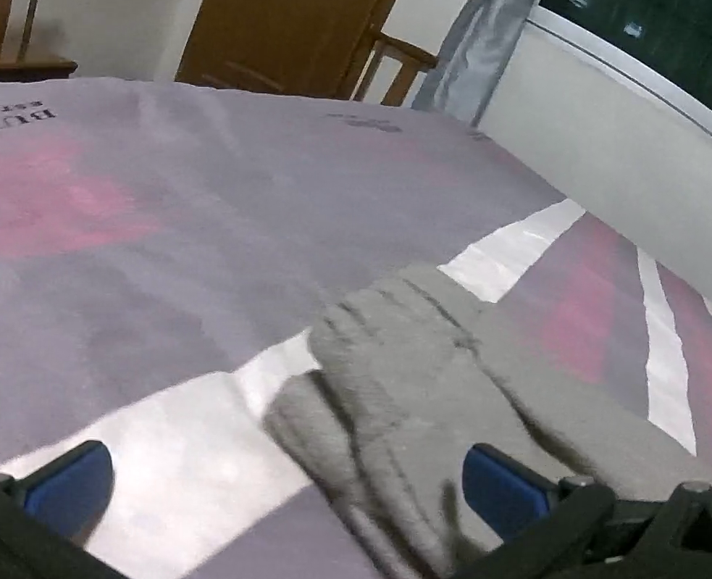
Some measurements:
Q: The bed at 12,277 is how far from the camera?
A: Its depth is about 18.2 centimetres.
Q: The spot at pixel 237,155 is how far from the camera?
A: Its depth is about 40.5 centimetres.
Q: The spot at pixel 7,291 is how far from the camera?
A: Its depth is about 17.4 centimetres.
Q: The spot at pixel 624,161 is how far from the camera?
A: Its depth is about 157.9 centimetres.
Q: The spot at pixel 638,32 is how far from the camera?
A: Its depth is about 149.8 centimetres.
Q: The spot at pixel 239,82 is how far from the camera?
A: Its depth is about 202.7 centimetres.
